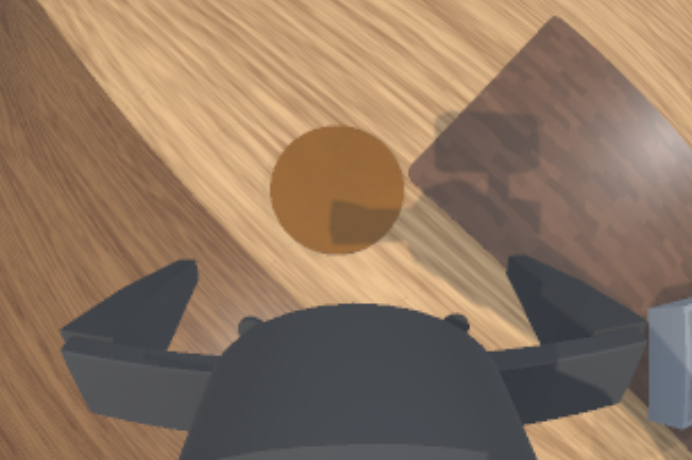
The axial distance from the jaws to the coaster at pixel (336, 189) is 156 mm.
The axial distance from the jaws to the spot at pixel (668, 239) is 144 mm.
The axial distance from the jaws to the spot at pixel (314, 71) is 213 mm.
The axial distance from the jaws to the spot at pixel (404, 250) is 138 mm.
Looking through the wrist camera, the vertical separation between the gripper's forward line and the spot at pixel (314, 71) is 60 mm up.
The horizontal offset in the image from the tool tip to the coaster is 10 mm left.
